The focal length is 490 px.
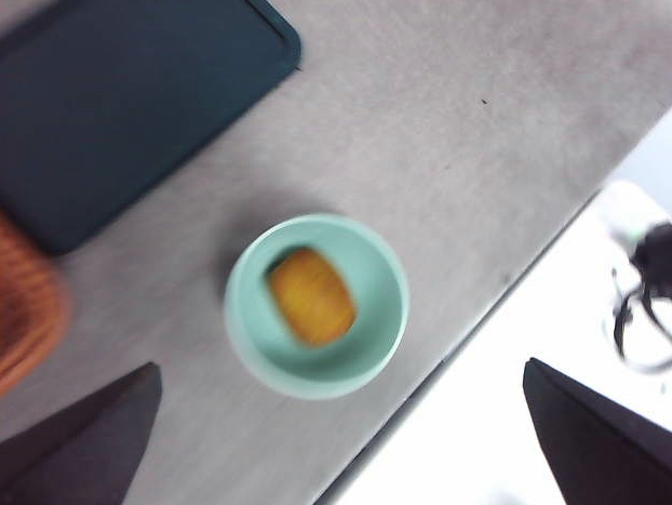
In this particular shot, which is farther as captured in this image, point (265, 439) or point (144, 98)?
point (144, 98)

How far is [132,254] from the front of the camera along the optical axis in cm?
36.8

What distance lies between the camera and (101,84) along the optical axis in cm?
38.8

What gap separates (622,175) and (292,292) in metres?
0.327

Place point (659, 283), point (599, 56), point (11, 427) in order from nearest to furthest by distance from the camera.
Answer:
point (11, 427), point (659, 283), point (599, 56)

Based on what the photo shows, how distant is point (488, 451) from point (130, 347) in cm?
28.0

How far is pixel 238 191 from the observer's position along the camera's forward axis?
1.283 feet

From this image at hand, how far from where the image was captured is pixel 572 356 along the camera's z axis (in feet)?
1.318

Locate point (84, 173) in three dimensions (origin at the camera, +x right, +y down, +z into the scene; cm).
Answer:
(-18.7, -5.9, 37.2)

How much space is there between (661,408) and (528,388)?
37.2 cm

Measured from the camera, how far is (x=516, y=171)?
0.431 metres

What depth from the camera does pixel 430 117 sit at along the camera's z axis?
43.0cm

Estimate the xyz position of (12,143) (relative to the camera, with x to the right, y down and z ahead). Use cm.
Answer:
(-23.9, -8.1, 36.8)

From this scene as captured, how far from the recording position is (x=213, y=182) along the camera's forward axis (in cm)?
39.0

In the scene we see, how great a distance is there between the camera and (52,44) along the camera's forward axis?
38.9cm

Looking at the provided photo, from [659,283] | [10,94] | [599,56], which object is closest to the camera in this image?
[10,94]

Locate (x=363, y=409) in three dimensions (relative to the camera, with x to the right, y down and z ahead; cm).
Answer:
(2.1, 11.9, 37.1)

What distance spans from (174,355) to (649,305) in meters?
0.389

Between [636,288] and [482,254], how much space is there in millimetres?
138

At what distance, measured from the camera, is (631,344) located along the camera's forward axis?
1.341ft

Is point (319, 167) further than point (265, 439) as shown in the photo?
Yes

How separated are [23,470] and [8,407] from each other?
0.319 m

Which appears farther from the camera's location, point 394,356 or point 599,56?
point 599,56
